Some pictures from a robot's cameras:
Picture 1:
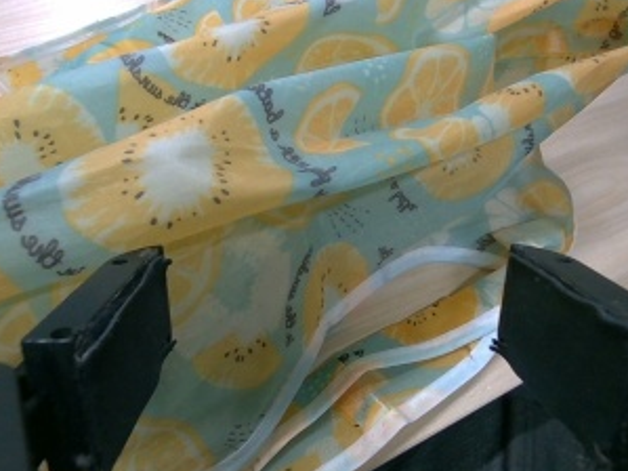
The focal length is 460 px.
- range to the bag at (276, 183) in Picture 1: 13.9 centimeters.
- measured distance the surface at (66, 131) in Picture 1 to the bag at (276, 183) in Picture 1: 6.5 centimeters.
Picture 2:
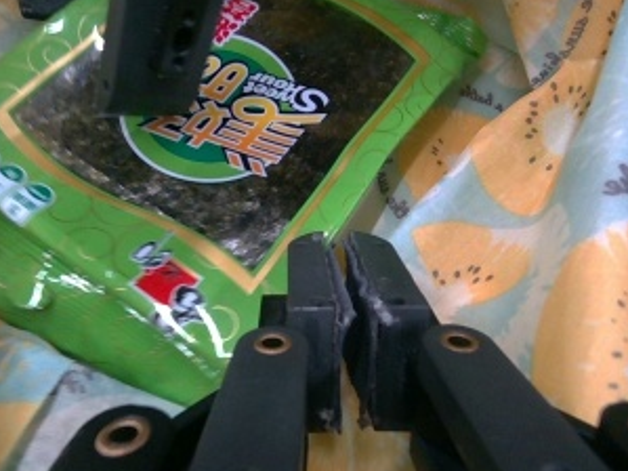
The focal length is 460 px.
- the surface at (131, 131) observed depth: 12.4 centimeters.
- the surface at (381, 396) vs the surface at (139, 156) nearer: The surface at (381, 396).
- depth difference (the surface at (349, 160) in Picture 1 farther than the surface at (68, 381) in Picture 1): 9.0 centimeters.
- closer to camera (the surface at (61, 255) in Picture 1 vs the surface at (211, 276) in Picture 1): The surface at (61, 255) in Picture 1.
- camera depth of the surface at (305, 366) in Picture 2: 6.3 centimeters.
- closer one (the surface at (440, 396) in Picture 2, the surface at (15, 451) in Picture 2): The surface at (440, 396) in Picture 2.
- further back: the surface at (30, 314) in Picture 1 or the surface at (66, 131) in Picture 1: The surface at (66, 131) in Picture 1.
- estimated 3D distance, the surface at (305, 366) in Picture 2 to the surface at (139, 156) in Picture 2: 8.5 centimeters.
